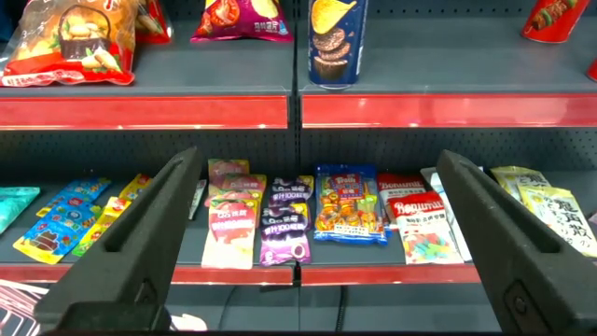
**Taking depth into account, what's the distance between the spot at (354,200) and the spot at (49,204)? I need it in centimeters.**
76.3 cm

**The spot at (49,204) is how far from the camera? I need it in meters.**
0.755 m

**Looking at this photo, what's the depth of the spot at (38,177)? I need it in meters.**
0.834 m

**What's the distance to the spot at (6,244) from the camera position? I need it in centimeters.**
69.0 cm

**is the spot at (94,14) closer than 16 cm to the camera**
No

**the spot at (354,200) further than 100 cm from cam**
No

